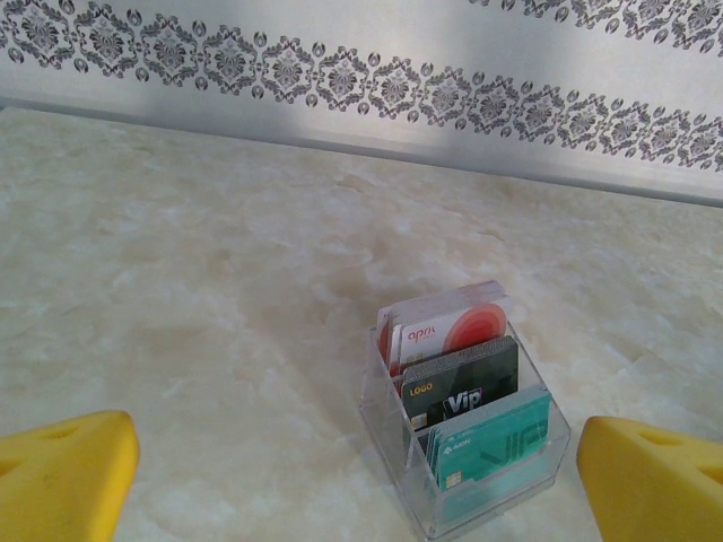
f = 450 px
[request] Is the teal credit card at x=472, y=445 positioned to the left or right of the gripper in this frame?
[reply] right
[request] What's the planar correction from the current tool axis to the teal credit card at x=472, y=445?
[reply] right 2.6 inches / down 5.1 inches
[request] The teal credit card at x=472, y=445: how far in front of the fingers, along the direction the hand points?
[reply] 4.7 inches
